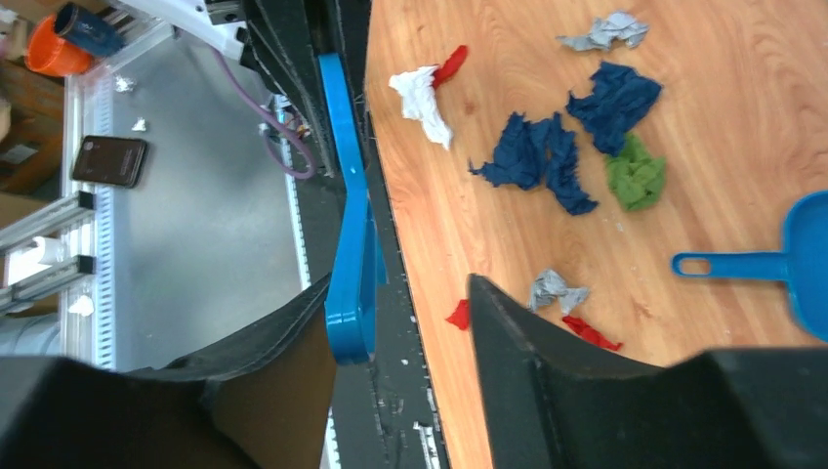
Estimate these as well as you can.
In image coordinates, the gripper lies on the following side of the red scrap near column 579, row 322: left.
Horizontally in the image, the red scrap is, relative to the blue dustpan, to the left.
